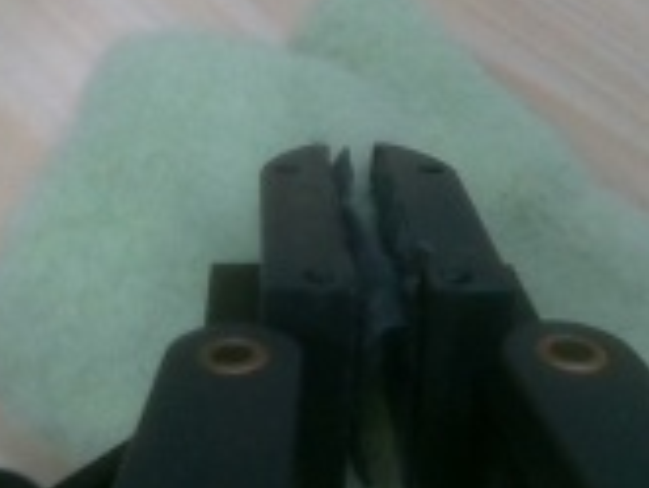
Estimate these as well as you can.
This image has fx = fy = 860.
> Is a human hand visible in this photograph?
No, there is no human hand in view.
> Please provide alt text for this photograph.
A dark gripper is positioned above soft, pale green fabric on a surface with a wood-grain appearance.
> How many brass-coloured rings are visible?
Two rings
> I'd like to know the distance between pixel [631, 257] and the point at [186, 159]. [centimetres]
approx 7.3 centimetres
